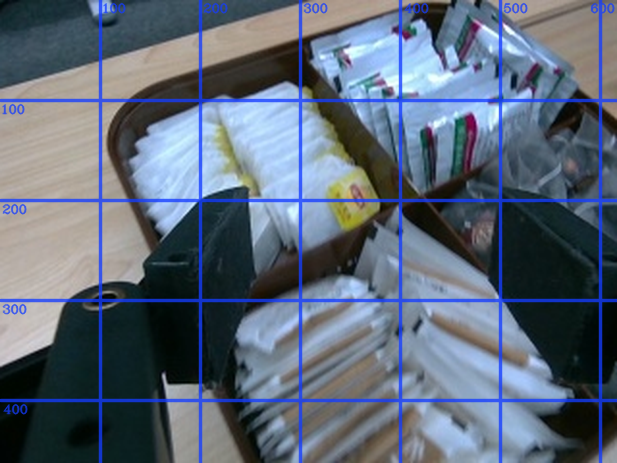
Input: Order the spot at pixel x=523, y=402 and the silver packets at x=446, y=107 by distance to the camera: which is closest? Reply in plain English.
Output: The spot at pixel x=523, y=402 is closer to the camera.
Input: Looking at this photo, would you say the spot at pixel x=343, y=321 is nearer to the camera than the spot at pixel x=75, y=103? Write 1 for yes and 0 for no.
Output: 1
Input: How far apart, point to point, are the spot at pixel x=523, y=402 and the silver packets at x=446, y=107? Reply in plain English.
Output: roughly 15.5cm
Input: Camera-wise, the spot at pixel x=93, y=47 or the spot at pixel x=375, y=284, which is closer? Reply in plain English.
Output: The spot at pixel x=375, y=284, by the look of it.
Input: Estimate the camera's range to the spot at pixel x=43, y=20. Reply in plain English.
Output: I'd say 143.7cm.
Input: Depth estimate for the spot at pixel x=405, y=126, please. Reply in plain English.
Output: Its depth is about 22.5cm.
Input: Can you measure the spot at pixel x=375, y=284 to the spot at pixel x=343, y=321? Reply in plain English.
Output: roughly 3.0cm
